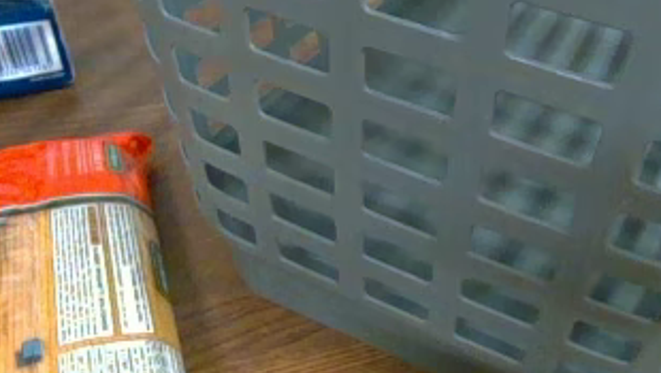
Between pixel column 167, row 180 and pixel column 380, row 344, the one lying at greater depth is pixel column 167, row 180.
Between pixel column 598, row 350 and pixel column 11, row 239, the one lying at greater depth is pixel column 11, row 239.
Between pixel column 495, row 220 and pixel column 634, row 160, the one lying at greater depth is pixel column 495, row 220.
